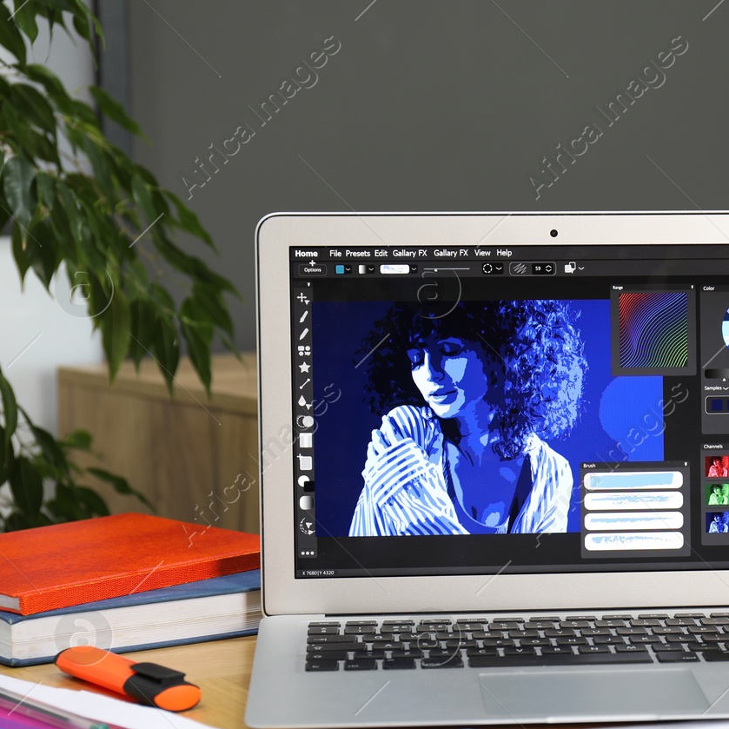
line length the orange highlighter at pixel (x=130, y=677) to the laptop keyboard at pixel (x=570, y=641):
220 mm
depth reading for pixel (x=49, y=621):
1034 mm
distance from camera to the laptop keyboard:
1031 mm
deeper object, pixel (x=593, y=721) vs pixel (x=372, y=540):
pixel (x=372, y=540)
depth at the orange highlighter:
983 mm
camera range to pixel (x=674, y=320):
1107 mm
